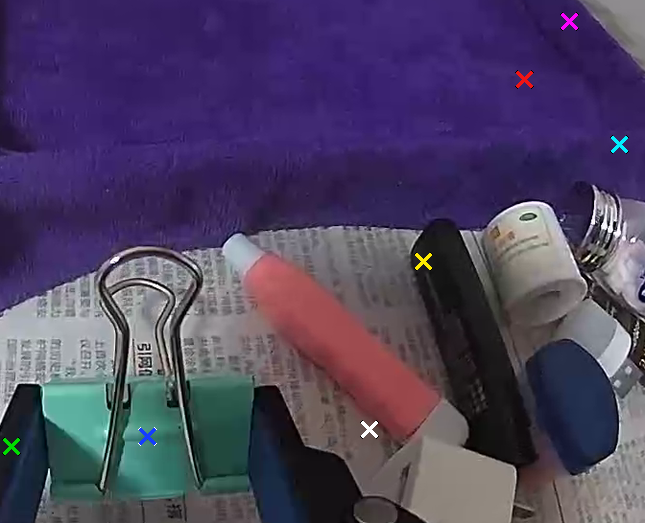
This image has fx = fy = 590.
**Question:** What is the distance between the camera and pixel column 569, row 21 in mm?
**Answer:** 298 millimeters.

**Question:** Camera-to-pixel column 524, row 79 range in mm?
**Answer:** Its depth is about 281 millimeters.

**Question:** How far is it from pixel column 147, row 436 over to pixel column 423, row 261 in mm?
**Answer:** Somewhere around 106 millimeters.

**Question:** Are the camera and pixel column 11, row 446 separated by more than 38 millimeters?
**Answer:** yes

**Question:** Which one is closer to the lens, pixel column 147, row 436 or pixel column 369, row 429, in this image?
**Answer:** That would be pixel column 147, row 436.

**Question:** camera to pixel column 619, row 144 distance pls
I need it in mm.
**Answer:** Estimated at 216 millimeters.

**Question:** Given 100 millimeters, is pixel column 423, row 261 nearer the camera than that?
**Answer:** no

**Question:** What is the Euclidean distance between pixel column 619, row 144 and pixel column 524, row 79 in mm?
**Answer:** Somewhere around 81 millimeters.

